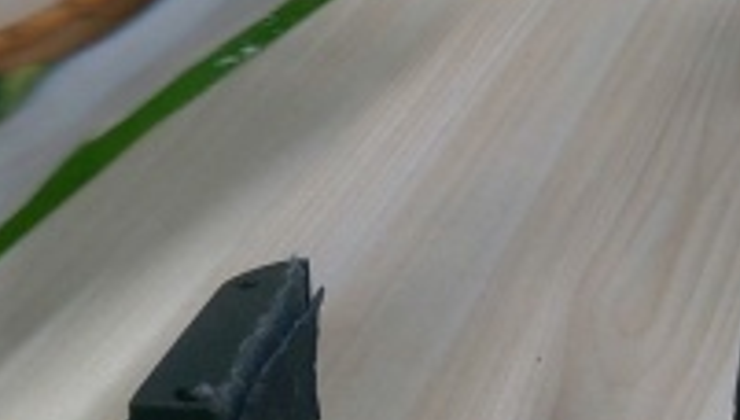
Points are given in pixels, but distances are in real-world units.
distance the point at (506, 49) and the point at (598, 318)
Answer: 100 millimeters.
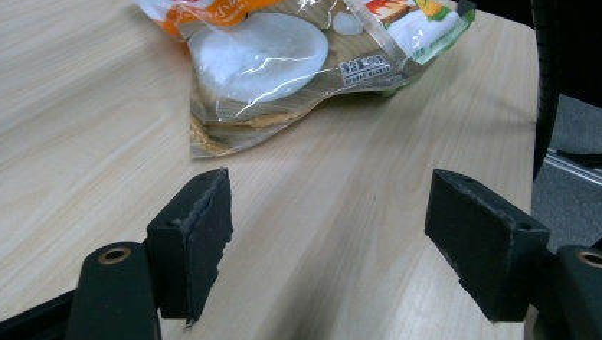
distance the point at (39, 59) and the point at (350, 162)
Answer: 232 millimeters.
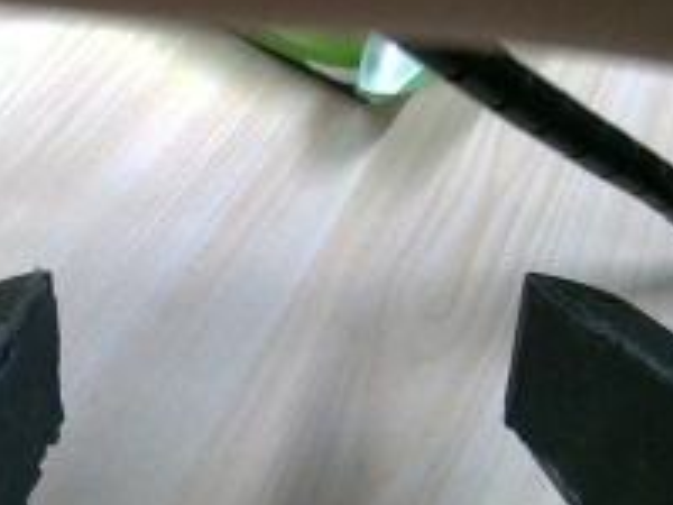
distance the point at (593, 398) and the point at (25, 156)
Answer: 179 millimeters.
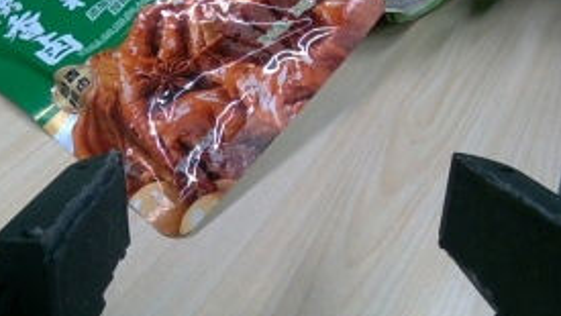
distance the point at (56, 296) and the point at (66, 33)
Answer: 196 millimeters.
